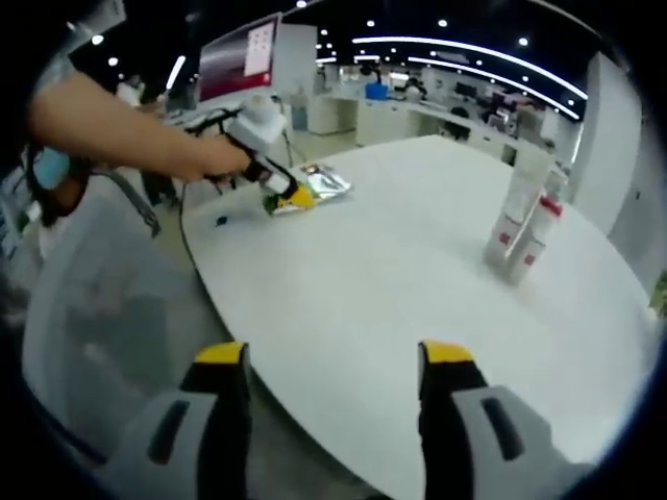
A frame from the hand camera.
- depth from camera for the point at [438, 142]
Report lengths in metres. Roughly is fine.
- 0.81 m
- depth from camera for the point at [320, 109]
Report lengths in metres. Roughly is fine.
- 3.05 m
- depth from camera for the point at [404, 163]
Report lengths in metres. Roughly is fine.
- 0.55 m
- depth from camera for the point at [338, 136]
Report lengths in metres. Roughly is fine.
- 3.31 m
